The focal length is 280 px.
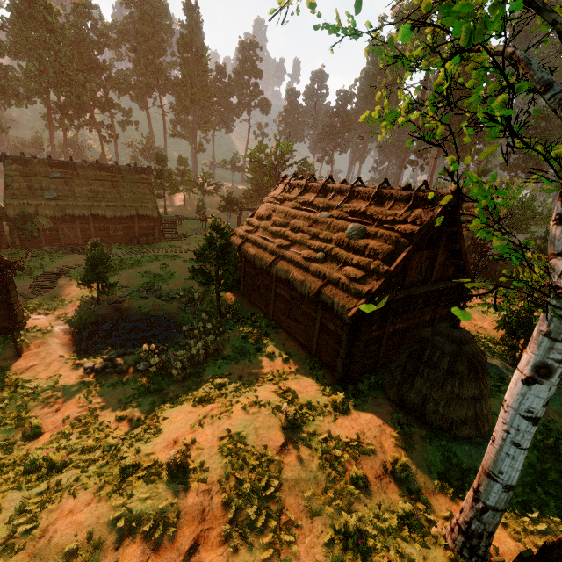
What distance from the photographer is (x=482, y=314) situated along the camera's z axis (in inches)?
776

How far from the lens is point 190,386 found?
12.0m

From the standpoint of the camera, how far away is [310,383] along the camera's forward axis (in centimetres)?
1145

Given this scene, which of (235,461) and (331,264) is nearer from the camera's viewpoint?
(235,461)

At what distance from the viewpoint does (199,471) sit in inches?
272

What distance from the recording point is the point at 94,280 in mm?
17797

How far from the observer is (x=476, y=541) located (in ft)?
18.1

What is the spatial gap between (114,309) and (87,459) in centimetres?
1282

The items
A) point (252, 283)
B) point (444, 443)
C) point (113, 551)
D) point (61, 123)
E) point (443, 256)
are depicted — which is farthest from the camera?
point (61, 123)

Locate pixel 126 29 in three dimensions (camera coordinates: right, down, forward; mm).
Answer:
(-30113, -49158, 54906)

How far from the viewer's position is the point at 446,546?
602 cm

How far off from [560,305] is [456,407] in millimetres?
5974

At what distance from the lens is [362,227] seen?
12.5 m

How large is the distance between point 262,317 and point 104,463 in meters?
10.2

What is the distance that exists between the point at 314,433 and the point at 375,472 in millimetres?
1806

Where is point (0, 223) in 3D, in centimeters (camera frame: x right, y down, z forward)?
(-2434, -499, 2438)

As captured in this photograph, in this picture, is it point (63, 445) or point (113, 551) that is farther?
point (63, 445)

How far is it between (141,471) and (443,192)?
13680 mm

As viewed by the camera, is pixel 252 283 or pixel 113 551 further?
pixel 252 283

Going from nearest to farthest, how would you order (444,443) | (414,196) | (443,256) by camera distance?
(444,443) → (414,196) → (443,256)

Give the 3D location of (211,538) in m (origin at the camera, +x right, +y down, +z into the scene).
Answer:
(-1.42, 5.26, 5.73)

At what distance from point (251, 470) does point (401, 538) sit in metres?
3.56

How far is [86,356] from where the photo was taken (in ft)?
45.8
